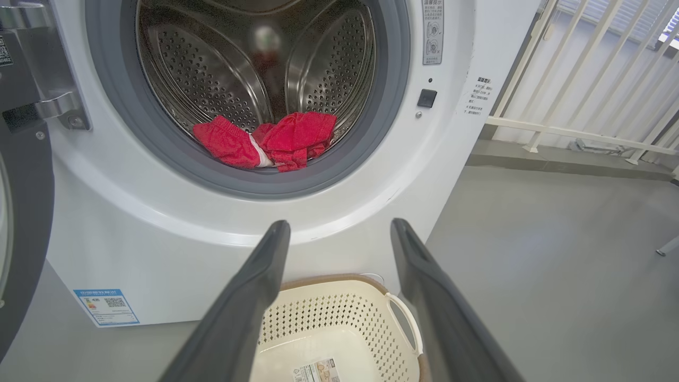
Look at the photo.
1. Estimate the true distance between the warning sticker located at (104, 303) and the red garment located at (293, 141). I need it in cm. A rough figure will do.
40 centimetres
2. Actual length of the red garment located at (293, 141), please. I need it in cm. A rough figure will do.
11 centimetres
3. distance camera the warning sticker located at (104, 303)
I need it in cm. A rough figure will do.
40 centimetres
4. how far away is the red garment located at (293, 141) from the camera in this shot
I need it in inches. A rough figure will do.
16 inches
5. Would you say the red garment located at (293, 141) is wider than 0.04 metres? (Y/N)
Y
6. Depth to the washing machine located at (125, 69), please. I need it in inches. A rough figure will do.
10 inches
